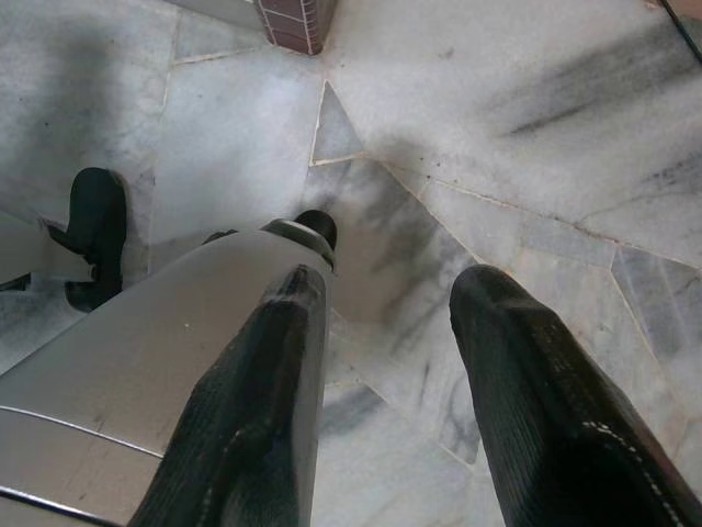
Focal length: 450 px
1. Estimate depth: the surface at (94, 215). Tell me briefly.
The camera is separated from the surface at (94, 215) by 0.596 meters.
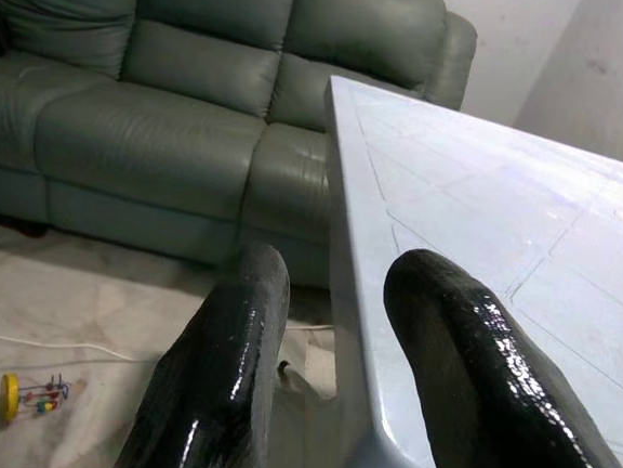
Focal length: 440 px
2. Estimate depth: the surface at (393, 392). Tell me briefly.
The camera is separated from the surface at (393, 392) by 0.180 meters.
